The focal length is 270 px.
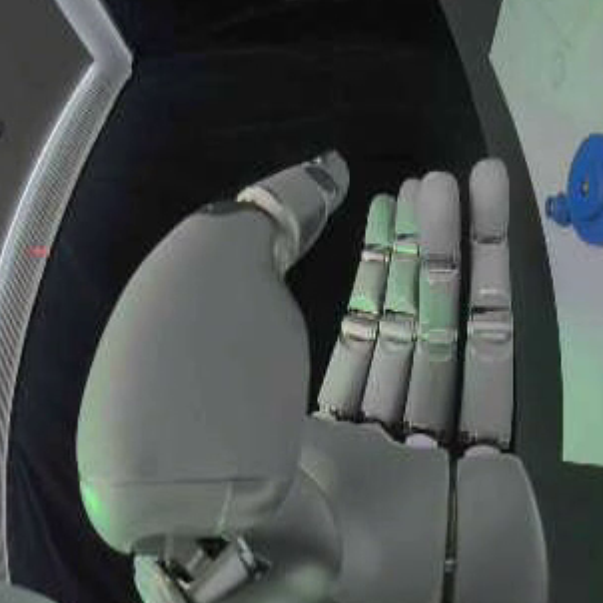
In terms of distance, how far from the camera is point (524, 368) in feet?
0.761

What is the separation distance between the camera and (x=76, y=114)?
2.891 ft

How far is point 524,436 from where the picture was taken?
0.216 metres

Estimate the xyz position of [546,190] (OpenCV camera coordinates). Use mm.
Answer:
(224, -74, 177)

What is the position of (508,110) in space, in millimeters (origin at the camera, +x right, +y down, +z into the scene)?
(261, -183, 243)

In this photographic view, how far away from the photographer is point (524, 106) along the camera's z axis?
0.194m

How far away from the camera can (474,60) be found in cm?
33.1

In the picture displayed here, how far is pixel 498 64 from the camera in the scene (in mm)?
236

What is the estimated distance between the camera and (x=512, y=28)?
7.08 inches

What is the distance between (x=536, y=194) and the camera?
0.196 metres

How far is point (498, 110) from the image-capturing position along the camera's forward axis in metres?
0.275
